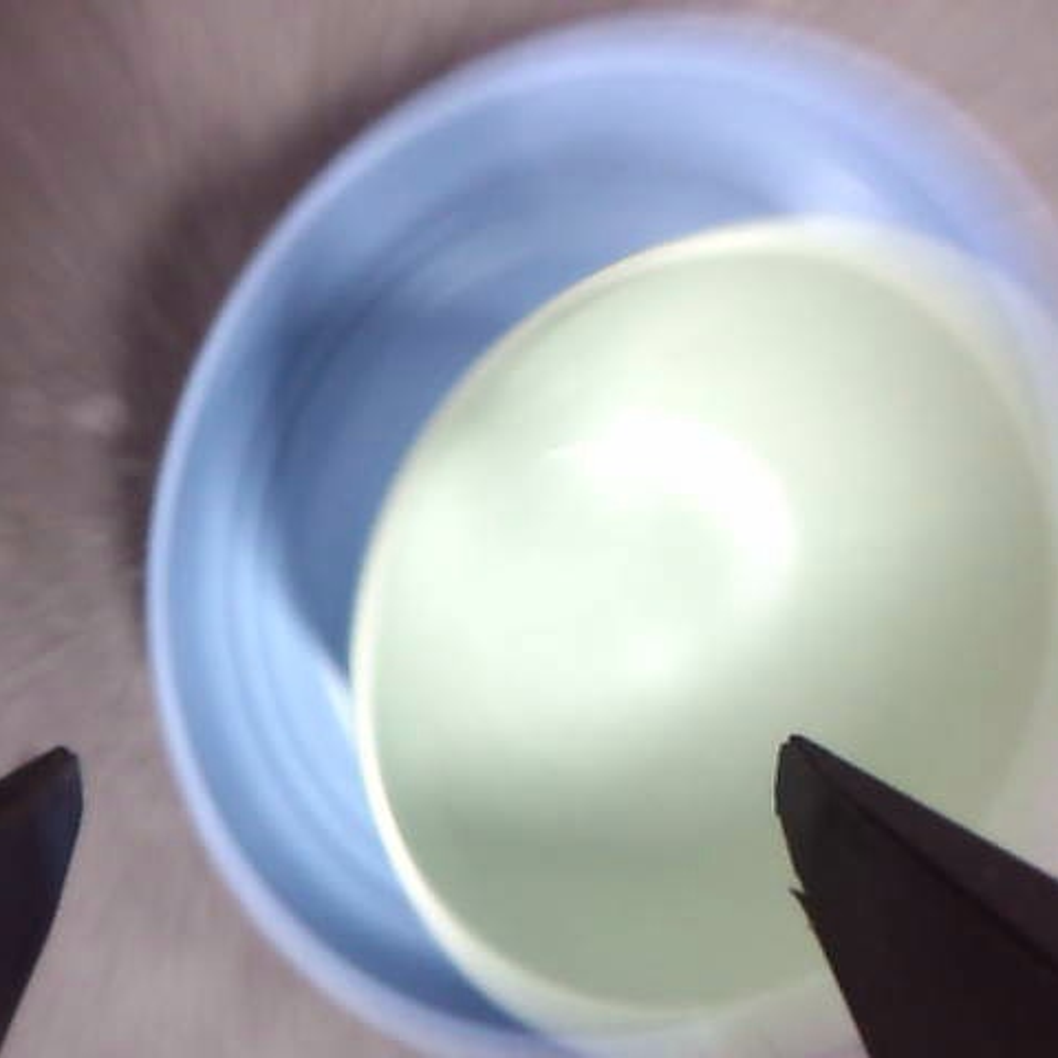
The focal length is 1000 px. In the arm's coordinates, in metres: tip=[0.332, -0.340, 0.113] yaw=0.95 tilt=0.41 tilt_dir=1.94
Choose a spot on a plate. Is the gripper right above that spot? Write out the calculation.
Plate: at (243, 574)
Going straight down, the gripper lands at: (381, 705)
Offset right in the image ~ -0.021 m
Offset up in the image ~ 0.021 m
Image right, in the arm's axes = (cos(yaw), sin(yaw)) = (cos(0.95), sin(0.95)) = (0.582, 0.813)
Image up, in the arm's axes = (-sin(yaw), cos(yaw)) = (-0.813, 0.582)
Move = offset right * image right + offset up * image up = -0.021 * (0.582, 0.813) + 0.021 * (-0.813, 0.582) = (-0.029, -0.005) m
Goal = tip + move = (0.332, -0.340) + (-0.029, -0.005) = (0.303, -0.345) m
Length of the move = sqrt((-0.029)**2 + (-0.005)**2) = 0.029 m
Lined up (within 0.02 m)? 0.029 >= 0.02, so no
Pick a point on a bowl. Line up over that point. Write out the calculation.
Bowl: at (704, 620)
Going straight down, the gripper lands at: (381, 705)
Offset right in the image ~ 0.081 m
Offset up in the image ~ 0.007 m
Image right, in the arm's axes = (cos(yaw), sin(yaw)) = (cos(0.95), sin(0.95)) = (0.582, 0.813)
Image up, in the arm's axes = (-sin(yaw), cos(yaw)) = (-0.813, 0.582)
Move = offset right * image right + offset up * image up = 0.081 * (0.582, 0.813) + 0.007 * (-0.813, 0.582) = (0.041, 0.070) m
Goal = tip + move = (0.332, -0.340) + (0.041, 0.070) = (0.373, -0.270) m
Length of the move = sqrt(0.041**2 + 0.070**2) = 0.081 m
Lined up before the move (within 0.02 m)? 0.081 >= 0.02, so no
